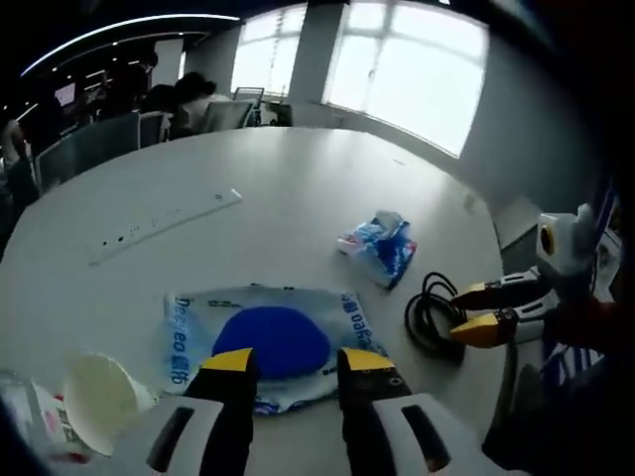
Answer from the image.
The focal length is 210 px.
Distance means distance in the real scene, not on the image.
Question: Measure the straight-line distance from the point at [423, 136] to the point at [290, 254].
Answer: Roughly 2143 mm in a straight line.

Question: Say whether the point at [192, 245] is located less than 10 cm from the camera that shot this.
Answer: No

